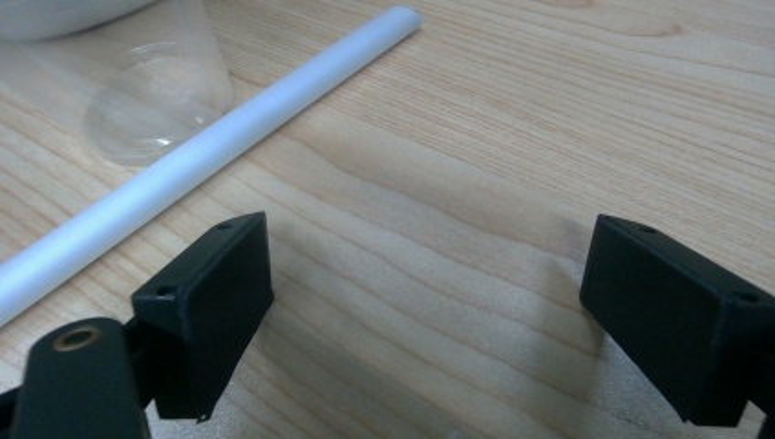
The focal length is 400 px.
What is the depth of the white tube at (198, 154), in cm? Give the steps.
Physical size ≈ 1.2 cm
Opposite edges: (188, 141), (213, 175)
Size in pixels = sqrt((213 - 188)^2 + (175 - 141)^2) = 42 px
Depth = focal length * physical size / size in pixels = 400 * 1.2 / 42 = 11.4 cm
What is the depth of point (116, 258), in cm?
10.7
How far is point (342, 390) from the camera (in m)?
0.09
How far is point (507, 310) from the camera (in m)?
0.10
